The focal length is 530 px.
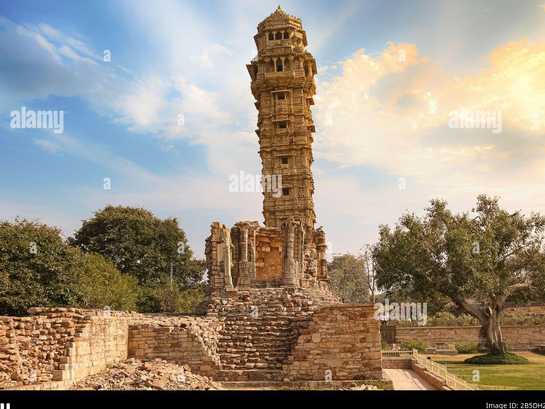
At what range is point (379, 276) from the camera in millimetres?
32239

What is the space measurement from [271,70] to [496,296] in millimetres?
22134

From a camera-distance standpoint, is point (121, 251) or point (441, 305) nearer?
point (441, 305)

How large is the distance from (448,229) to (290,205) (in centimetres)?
1174

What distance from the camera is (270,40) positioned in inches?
1599

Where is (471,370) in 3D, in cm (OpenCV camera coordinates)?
(892, 744, 2413)

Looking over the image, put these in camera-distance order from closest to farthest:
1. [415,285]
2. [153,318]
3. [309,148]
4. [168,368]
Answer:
[168,368] < [153,318] < [415,285] < [309,148]

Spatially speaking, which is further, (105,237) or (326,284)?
(105,237)

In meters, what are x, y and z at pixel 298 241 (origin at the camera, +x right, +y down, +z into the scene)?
(1.19, 1.70, 24.26)

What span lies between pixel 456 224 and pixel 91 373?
892 inches

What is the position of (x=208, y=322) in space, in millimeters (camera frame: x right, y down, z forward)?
(-2353, 4356, 19539)

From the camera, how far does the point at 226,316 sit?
808 inches

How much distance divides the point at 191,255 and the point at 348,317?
34467 mm

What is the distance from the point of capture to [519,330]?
39.3 m

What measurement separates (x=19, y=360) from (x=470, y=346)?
96.8 ft

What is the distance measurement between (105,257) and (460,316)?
30904 millimetres

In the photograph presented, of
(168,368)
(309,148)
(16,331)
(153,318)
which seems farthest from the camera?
(309,148)

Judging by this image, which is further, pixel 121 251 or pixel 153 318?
pixel 121 251

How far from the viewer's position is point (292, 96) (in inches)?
1588

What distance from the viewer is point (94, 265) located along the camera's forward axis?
3190cm

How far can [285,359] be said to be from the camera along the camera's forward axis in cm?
1809

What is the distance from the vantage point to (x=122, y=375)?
48.1 feet

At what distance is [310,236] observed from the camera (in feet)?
115
